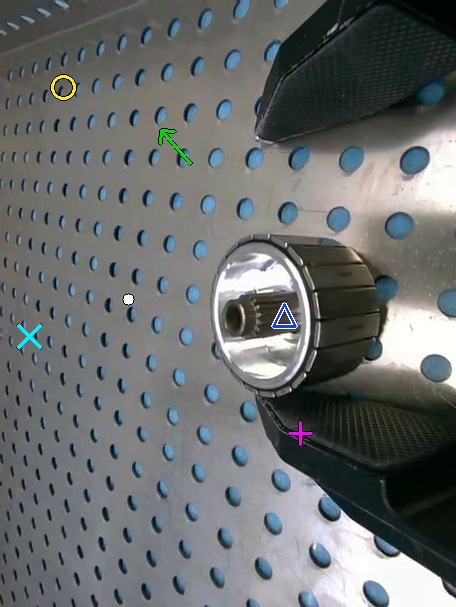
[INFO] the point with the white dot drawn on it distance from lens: 15.4 cm
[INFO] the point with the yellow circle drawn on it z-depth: 18.5 cm
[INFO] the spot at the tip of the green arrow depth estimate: 14.1 cm
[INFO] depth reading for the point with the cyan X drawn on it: 20.9 cm
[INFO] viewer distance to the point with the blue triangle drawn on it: 8.3 cm
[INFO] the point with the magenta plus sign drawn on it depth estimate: 7.4 cm
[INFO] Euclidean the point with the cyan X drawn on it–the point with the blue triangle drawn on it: 17.7 cm
